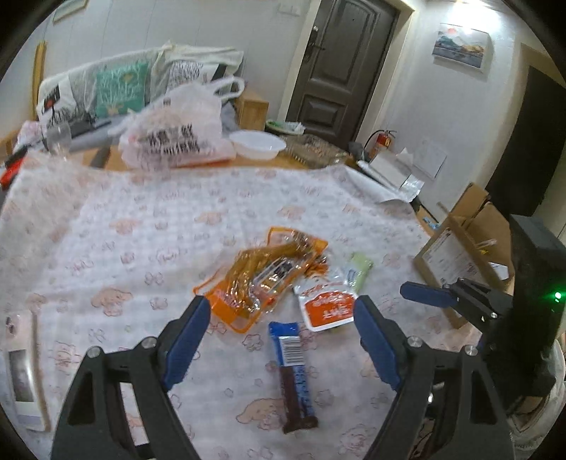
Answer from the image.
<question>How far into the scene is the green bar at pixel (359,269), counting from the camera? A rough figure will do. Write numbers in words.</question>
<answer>two hundred eighty-four millimetres</answer>
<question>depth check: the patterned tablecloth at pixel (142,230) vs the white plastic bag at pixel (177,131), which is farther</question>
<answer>the white plastic bag</answer>
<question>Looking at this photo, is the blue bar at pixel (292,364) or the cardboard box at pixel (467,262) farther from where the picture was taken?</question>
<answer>the cardboard box</answer>
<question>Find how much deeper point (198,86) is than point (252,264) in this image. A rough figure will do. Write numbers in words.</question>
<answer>fifty-eight millimetres</answer>
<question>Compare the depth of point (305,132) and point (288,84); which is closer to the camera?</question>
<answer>point (288,84)</answer>
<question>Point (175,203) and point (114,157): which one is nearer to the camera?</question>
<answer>point (175,203)</answer>
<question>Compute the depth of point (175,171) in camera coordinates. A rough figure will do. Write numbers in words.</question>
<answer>three hundred seventy-one millimetres</answer>
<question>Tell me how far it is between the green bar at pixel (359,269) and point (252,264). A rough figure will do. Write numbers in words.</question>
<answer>one hundred forty-eight millimetres</answer>
